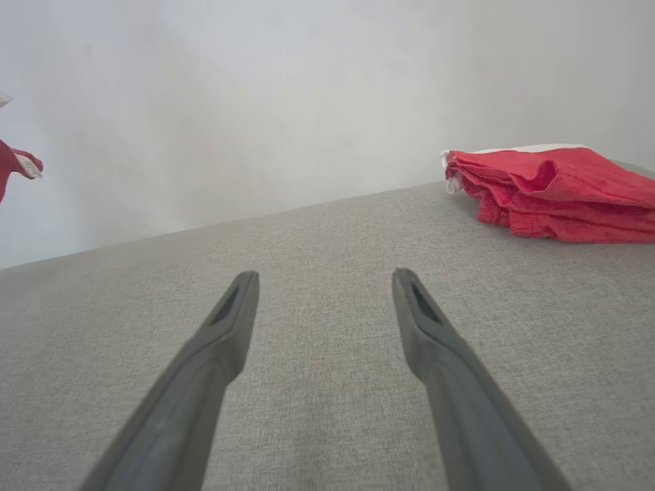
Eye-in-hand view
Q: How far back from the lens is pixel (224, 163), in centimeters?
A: About 56.7 cm from the camera.
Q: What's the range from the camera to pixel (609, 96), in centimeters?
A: Estimated at 50.3 cm.
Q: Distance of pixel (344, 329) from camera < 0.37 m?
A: Yep
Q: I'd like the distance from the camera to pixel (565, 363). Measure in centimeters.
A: 16.1 cm, roughly.
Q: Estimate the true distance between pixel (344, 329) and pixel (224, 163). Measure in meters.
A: About 0.443 m apart.
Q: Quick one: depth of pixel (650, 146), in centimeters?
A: 53.3 cm, roughly.
